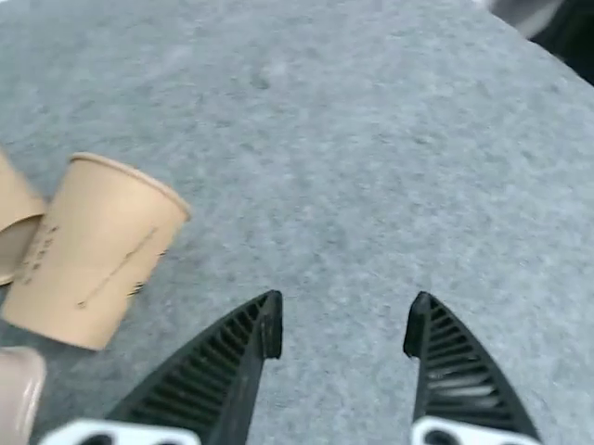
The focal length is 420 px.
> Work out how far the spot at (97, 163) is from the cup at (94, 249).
approximately 42 mm
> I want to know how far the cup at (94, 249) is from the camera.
approximately 197 mm
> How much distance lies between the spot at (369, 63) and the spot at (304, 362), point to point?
approximately 240 mm
